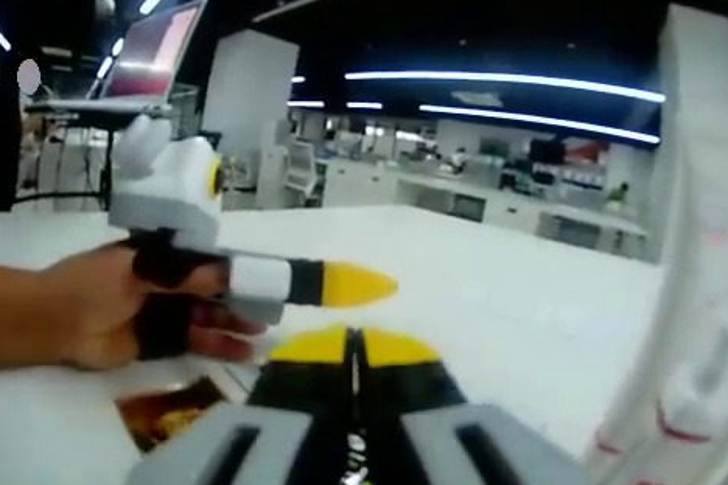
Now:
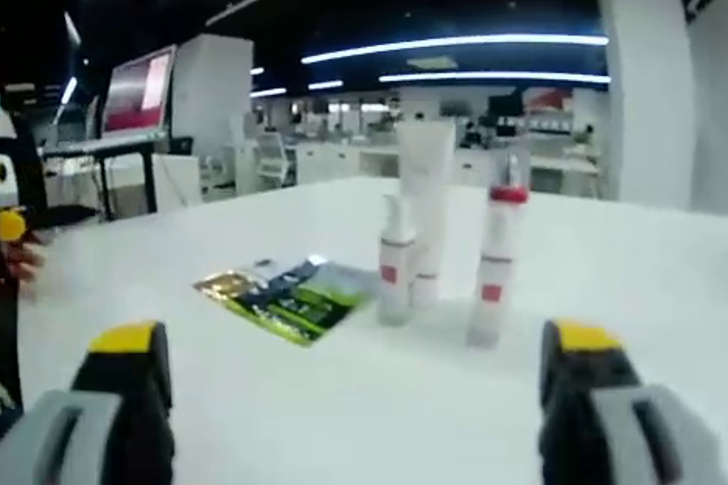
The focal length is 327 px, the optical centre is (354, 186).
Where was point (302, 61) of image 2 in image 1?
[346, 76]
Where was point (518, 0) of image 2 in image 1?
[578, 42]
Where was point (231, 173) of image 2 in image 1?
[254, 178]
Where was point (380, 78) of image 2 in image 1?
[421, 107]
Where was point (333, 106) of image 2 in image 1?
[369, 128]
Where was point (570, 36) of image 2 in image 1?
[623, 88]
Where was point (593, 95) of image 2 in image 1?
[631, 153]
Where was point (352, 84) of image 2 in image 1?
[391, 109]
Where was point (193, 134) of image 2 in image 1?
[223, 130]
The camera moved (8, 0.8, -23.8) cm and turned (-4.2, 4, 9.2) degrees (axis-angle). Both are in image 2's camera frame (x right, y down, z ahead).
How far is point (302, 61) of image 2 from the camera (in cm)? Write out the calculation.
In image 1: (346, 76)
Lens distortion: too large to triangulate
Depth ~ 543.7 cm
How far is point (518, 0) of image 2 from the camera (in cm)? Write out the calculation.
In image 1: (578, 42)
Lens distortion: too large to triangulate
Depth ~ 306.7 cm
